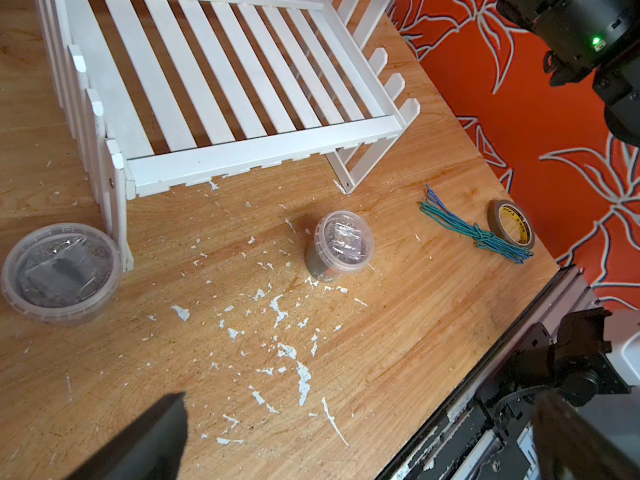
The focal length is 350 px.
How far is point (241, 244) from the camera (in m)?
0.398
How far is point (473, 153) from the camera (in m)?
0.723
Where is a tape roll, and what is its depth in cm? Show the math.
Position in the image: (507, 218)
Opposite edges: (491, 205), (533, 246)
Apparent span = sqrt((533 - 491)^2 + (246 - 205)^2) = 59 px
Real span: about 10.5 cm
Depth = focal length * real span / apparent span = 350 * 10.5 / 59 = 62.3 cm
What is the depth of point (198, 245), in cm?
37.4
